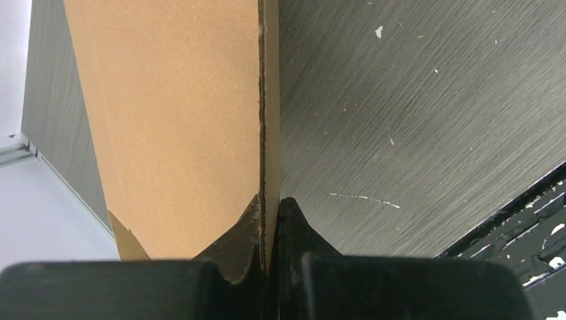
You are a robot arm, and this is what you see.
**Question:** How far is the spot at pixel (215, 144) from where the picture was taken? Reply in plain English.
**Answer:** The range from the camera to the spot at pixel (215, 144) is 0.206 meters.

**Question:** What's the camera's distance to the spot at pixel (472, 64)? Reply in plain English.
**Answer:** In this image, the depth of the spot at pixel (472, 64) is roughly 0.306 meters.

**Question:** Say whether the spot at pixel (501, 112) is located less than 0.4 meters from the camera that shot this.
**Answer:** yep

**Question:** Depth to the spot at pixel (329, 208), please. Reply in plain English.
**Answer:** Looking through the camera, the spot at pixel (329, 208) is about 0.427 meters away.

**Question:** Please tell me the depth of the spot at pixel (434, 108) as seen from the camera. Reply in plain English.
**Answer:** From where the picture was taken, the spot at pixel (434, 108) is about 0.333 meters away.

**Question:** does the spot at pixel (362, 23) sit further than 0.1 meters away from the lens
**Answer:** yep

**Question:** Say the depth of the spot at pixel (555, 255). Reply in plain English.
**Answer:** The spot at pixel (555, 255) is at a depth of 0.322 meters.

